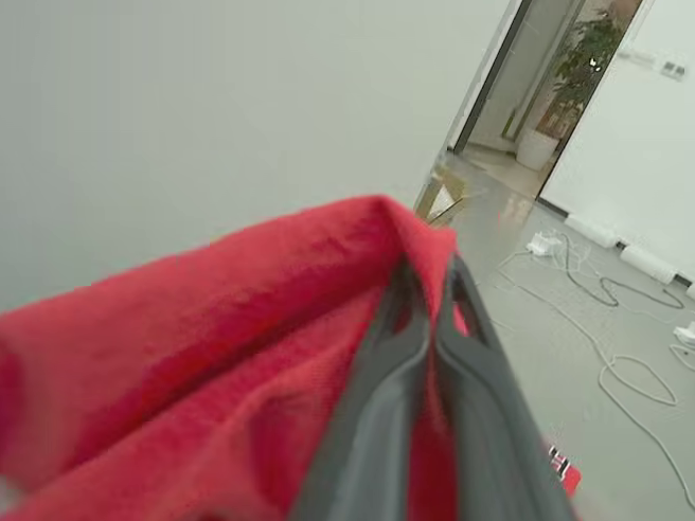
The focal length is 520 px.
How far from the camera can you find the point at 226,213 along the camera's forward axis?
792mm

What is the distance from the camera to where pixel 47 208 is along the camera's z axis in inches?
23.94

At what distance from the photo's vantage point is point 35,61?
1.701 ft

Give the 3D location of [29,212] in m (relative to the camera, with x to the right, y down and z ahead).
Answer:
(-0.343, -0.053, 0.597)

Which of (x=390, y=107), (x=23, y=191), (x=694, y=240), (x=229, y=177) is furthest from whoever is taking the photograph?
(x=694, y=240)

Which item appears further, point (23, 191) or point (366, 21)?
point (366, 21)

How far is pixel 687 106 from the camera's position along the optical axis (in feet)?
9.339

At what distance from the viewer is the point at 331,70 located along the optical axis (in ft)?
2.539

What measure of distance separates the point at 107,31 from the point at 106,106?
0.263 ft

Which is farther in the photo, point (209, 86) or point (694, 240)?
point (694, 240)

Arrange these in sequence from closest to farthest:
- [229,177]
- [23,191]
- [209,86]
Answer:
[23,191]
[209,86]
[229,177]

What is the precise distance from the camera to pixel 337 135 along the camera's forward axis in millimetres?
862

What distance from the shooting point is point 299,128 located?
795 millimetres

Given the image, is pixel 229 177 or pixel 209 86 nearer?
pixel 209 86

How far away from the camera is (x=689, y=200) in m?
2.903

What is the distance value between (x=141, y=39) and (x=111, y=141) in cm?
11.9

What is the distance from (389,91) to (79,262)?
21.30 inches

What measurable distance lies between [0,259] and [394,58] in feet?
2.036

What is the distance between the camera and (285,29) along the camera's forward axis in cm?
68.2

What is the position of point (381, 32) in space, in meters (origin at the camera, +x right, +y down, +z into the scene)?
(0.055, -0.361, 0.799)

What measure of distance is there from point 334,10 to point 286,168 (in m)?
0.244

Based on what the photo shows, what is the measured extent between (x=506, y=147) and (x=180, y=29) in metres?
4.286

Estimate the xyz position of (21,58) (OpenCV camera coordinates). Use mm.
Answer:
(-305, -191, 509)
